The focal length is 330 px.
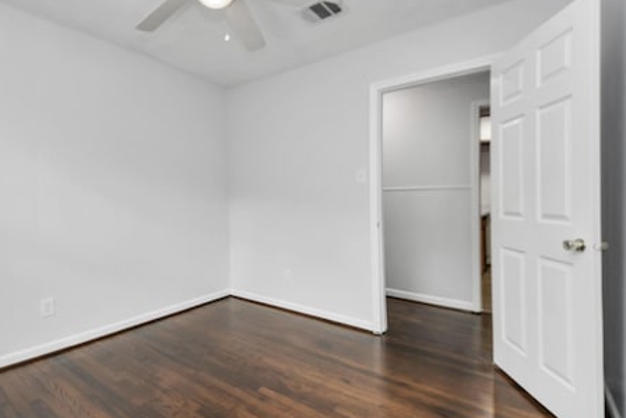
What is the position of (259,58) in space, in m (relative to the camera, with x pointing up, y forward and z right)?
(1.44, 3.14, -0.54)

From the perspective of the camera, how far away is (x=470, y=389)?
2.08m

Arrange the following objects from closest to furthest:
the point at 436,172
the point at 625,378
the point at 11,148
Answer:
1. the point at 625,378
2. the point at 11,148
3. the point at 436,172

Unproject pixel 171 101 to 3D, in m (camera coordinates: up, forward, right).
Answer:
(1.10, 3.22, -1.47)

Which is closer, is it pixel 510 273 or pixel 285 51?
pixel 510 273

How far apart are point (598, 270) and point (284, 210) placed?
248 centimetres

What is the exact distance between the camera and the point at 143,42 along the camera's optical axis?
8.86ft

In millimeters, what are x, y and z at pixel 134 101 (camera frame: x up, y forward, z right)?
(999, 2874, -1671)

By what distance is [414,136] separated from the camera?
3992 mm

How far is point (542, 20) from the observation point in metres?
2.41

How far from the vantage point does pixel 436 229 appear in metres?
3.84

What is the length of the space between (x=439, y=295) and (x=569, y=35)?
267 centimetres

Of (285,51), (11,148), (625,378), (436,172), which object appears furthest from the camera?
(436,172)

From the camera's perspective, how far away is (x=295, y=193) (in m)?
3.45

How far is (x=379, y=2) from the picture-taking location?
2.38 meters

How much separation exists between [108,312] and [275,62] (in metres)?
2.81

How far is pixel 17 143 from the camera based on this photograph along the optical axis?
6.91 ft

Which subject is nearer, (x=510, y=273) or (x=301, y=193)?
(x=510, y=273)

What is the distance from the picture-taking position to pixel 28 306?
7.06 feet

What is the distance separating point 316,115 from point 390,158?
1282mm

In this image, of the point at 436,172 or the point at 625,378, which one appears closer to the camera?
the point at 625,378

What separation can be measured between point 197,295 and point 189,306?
0.54ft

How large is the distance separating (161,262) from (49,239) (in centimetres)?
102
